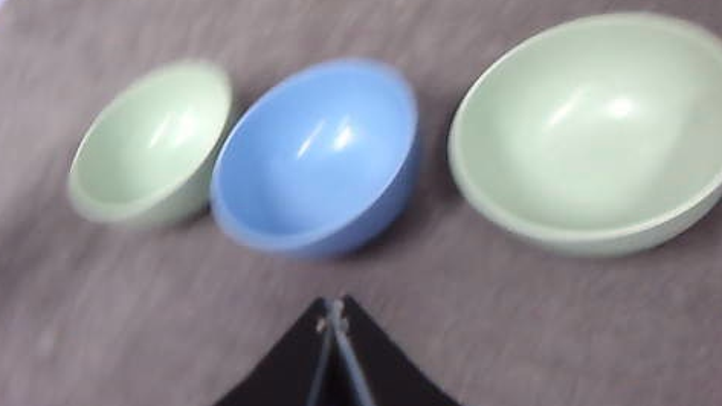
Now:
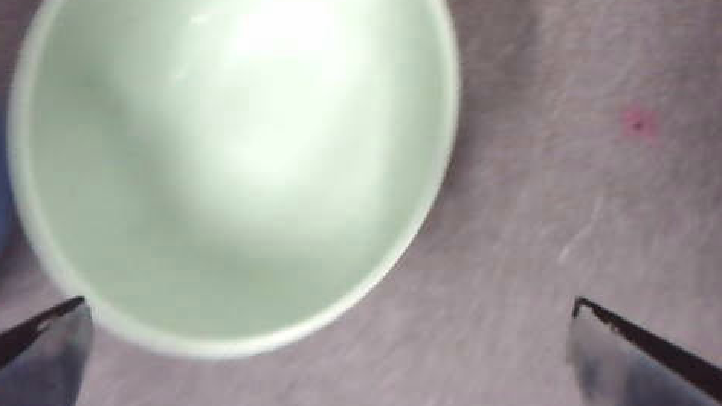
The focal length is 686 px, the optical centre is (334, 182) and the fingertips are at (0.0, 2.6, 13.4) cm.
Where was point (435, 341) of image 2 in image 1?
[711, 312]
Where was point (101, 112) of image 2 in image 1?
[490, 143]
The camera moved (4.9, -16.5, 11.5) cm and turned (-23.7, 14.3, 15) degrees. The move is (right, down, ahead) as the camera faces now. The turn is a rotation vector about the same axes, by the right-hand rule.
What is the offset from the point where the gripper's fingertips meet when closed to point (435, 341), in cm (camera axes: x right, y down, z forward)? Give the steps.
In image 1: (711, 312)
Lens distortion: small
Corrected for the turn = (711, 312) rotated by (23.7, -14.3, -15) degrees = (502, -48)
Parallax in y = -48 - 341 = -389 px
Pixels from centre = -48 - 182 = -230 px
Depth = (focal length * move down - pixels from centre * move ahead) / parallax = (686 * (-16.5) - (-230) * 11.5) / (-389) = (-11319 - (-2645)) / (-389) = -8674 / (-389) = 22.3 cm
Right of the camera = (x - centre x) * depth / focal length = (435 - 334) * 22.3 / 686 = 3.3 cm
Down from the camera = (y - centre y) * depth / focal length = (341 - 182) * 22.3 / 686 = 5.2 cm
Offset = (right, down, depth) - fingertips = (3.3, 5.2, 22.3) - (0.0, 2.6, 13.4) = (3.3, 2.6, 8.9) cm
Is that point where the fingertips would close? no
